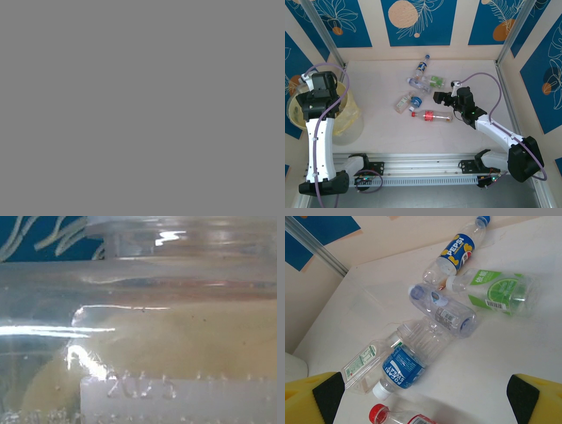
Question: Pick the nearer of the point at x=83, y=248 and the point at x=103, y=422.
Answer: The point at x=103, y=422, I think.

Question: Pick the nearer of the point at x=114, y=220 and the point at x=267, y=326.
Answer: The point at x=267, y=326, I think.

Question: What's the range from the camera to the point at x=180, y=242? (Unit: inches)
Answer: I'd say 3.5 in.

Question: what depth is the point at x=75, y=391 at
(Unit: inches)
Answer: 2.7 in or so.

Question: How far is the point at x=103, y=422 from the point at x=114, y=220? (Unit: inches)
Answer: My estimate is 1.9 in.

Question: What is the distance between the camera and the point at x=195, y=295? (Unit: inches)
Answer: I'd estimate 2.9 in.

